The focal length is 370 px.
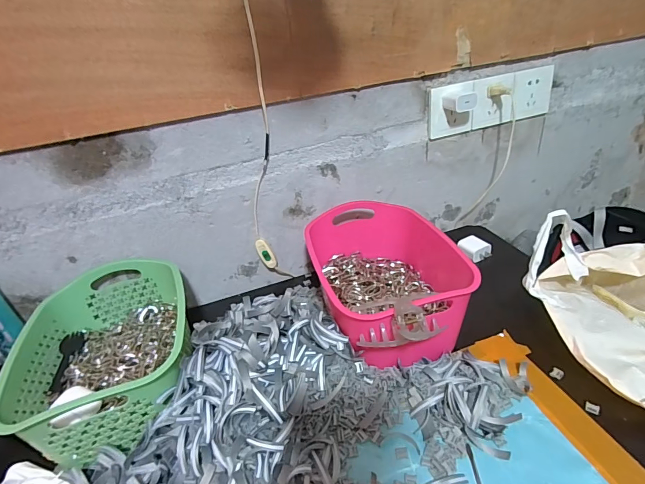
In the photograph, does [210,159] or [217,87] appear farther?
[210,159]

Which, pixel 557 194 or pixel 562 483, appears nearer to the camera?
pixel 562 483

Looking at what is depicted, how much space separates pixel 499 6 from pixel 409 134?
23.1 cm

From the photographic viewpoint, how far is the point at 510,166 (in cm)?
76.8

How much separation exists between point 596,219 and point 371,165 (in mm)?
608

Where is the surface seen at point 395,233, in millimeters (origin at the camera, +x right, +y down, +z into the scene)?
(130, -16, 657)

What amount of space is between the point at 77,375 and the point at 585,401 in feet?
2.074

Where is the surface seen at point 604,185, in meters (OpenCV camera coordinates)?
(0.695, -0.140, 0.893)

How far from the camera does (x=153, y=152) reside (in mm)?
543

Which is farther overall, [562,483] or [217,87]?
[217,87]

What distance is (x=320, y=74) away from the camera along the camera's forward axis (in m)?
0.551

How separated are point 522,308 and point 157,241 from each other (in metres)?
0.586

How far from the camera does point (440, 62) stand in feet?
1.948

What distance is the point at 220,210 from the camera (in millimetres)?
623

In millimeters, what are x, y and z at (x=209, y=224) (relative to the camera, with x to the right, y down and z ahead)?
(-185, -29, 629)

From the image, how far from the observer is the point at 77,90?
0.464 meters

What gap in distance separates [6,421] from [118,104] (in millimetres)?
373

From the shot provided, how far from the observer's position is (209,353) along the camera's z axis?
45.6 centimetres

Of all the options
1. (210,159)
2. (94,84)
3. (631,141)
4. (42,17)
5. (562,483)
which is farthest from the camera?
(631,141)

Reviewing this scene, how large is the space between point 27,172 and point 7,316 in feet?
0.768

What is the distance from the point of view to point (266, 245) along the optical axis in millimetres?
662

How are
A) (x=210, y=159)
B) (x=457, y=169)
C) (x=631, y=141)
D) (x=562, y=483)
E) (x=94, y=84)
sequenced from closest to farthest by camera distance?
(x=562, y=483)
(x=94, y=84)
(x=210, y=159)
(x=457, y=169)
(x=631, y=141)

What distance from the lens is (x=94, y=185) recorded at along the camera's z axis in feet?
1.782
